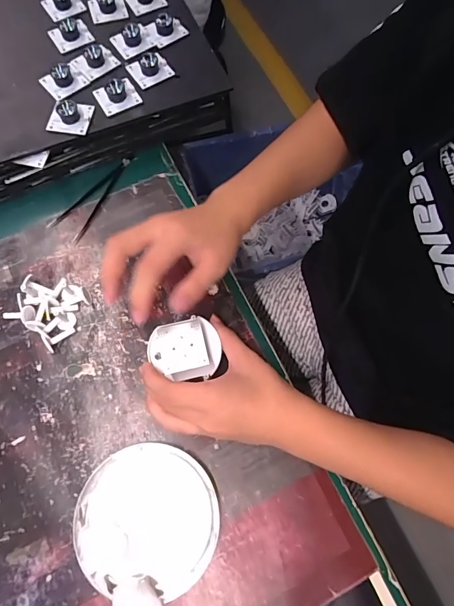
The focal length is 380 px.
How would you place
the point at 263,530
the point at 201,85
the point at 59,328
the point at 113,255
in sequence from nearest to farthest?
the point at 113,255 < the point at 263,530 < the point at 59,328 < the point at 201,85

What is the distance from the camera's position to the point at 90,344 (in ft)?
1.333

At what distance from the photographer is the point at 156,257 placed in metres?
0.327

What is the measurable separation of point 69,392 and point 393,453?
1.046 feet

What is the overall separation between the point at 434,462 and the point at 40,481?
36.8 centimetres

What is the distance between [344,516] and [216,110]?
0.487 meters

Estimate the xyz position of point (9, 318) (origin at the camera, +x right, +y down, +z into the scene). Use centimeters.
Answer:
(-23.5, 1.7, 41.0)

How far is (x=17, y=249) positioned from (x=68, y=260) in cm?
6.2

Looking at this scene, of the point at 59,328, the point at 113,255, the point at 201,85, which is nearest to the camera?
the point at 113,255

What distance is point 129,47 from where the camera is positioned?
0.457m

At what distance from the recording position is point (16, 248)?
44.1 centimetres

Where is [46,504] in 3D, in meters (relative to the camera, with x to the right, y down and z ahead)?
(-0.170, 0.190, 0.360)

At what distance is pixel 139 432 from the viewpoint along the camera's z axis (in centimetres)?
38.3

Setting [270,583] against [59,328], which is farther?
[59,328]

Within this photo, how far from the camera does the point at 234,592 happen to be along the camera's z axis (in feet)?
1.131

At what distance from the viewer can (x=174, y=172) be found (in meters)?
0.476

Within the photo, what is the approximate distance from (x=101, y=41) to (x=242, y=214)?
11.67 inches

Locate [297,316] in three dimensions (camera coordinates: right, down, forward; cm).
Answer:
(11.3, 2.2, 61.0)

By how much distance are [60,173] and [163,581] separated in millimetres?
444

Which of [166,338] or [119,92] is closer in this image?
[166,338]

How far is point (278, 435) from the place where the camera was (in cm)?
34.3

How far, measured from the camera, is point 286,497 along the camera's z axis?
1.209 feet

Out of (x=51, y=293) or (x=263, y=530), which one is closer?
(x=263, y=530)
